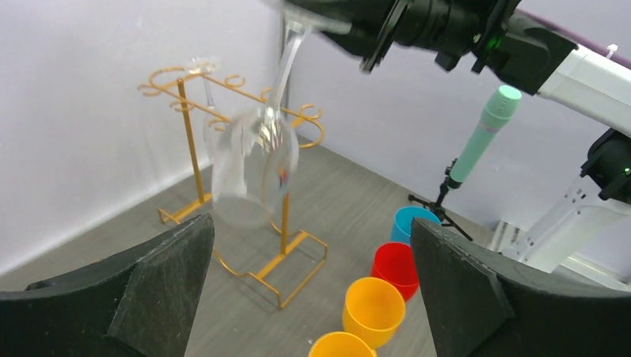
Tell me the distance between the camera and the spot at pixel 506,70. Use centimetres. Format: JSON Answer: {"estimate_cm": 31.8}
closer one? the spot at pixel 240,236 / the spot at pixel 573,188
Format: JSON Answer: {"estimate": "spot at pixel 573,188"}
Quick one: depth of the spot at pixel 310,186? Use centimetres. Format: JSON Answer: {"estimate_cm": 91.5}
